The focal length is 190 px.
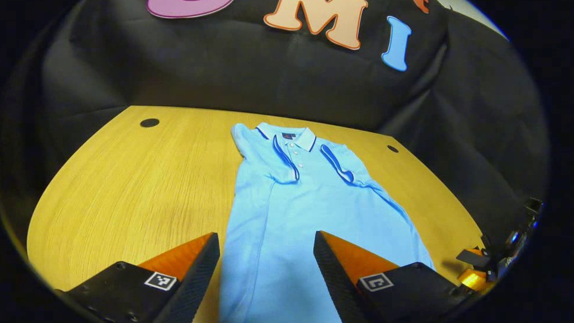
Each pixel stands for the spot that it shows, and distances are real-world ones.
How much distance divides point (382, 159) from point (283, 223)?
1.399ft

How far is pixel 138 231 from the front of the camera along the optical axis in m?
0.165

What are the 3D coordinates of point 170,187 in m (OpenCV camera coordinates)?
(-0.178, 0.045, 0.246)

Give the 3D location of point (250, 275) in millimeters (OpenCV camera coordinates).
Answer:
(-36, 141, 167)

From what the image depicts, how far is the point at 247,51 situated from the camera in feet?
1.470

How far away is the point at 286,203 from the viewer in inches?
11.12

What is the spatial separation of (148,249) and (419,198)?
21.95 inches

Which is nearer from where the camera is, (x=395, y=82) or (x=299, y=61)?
(x=299, y=61)

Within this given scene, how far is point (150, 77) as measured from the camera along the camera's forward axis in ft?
1.326

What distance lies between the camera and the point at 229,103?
547 millimetres

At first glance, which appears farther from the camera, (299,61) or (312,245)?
(299,61)

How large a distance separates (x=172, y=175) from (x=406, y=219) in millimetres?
438

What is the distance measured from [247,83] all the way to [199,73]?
0.153 m

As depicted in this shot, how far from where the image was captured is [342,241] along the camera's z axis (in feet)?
0.415

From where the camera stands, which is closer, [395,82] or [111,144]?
[111,144]

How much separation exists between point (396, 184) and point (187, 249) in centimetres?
47.2

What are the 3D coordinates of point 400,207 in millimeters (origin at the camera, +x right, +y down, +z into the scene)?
(232, 104, 321)

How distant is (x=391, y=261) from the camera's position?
219 millimetres

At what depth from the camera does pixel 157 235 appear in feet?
0.565

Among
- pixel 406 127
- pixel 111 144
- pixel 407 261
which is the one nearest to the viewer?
pixel 407 261

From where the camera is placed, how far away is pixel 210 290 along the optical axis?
13.8 cm

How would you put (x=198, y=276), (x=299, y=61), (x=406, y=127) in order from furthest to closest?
(x=406, y=127)
(x=299, y=61)
(x=198, y=276)

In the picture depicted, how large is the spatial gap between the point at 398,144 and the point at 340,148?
41.6 centimetres
